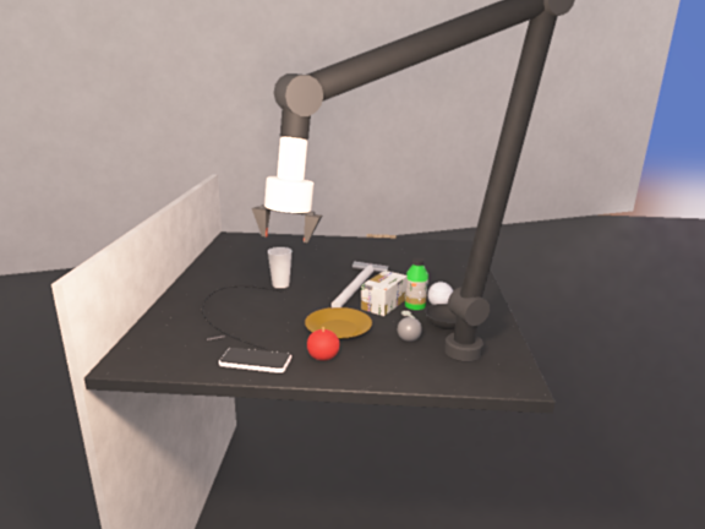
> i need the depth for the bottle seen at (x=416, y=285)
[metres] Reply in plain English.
The distance from the camera to the bottle seen at (x=416, y=285) is 1.42 meters.
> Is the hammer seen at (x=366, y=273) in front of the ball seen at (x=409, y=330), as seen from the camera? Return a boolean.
false
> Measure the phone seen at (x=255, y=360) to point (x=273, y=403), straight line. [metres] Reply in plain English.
The direct distance between the phone seen at (x=255, y=360) and point (x=273, y=403) works out to 1.43 meters.
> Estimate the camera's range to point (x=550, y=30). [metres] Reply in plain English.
Relative to the camera, point (x=550, y=30) sits at a depth of 1.01 meters.
